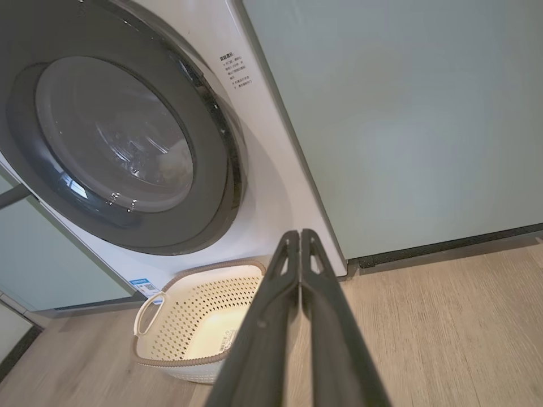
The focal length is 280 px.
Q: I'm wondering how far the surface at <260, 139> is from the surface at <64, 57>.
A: 12.9 inches
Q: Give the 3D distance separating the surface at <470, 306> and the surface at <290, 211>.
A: 15.4 inches
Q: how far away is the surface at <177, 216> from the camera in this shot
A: 23.1 inches
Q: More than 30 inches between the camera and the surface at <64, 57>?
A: nope
